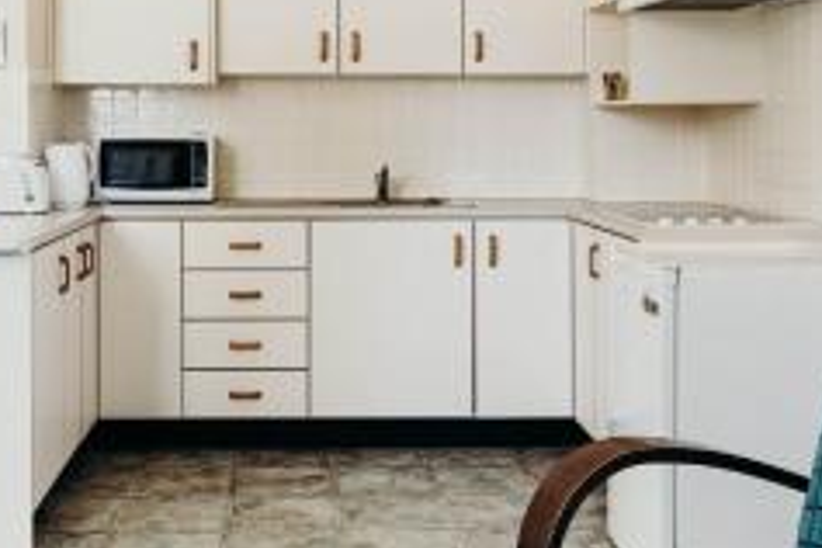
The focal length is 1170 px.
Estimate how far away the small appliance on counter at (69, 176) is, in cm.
409.4
